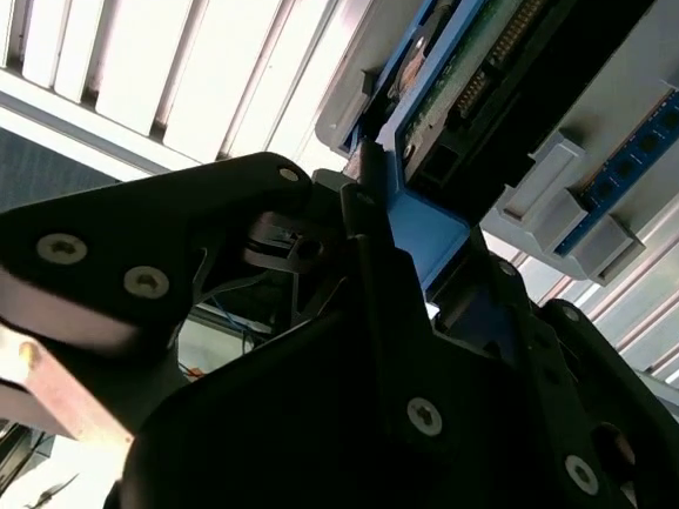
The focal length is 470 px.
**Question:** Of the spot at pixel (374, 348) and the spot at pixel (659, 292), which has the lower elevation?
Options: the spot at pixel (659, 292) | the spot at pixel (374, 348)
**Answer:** the spot at pixel (659, 292)

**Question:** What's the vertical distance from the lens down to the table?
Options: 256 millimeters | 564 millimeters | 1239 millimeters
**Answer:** 256 millimeters

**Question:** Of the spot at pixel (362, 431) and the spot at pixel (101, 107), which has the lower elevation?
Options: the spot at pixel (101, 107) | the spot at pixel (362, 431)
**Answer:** the spot at pixel (101, 107)

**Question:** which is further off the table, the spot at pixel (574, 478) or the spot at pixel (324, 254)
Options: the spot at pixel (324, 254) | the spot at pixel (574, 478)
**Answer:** the spot at pixel (574, 478)

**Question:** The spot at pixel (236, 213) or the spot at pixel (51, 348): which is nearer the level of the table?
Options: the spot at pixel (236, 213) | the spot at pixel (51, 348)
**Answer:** the spot at pixel (236, 213)

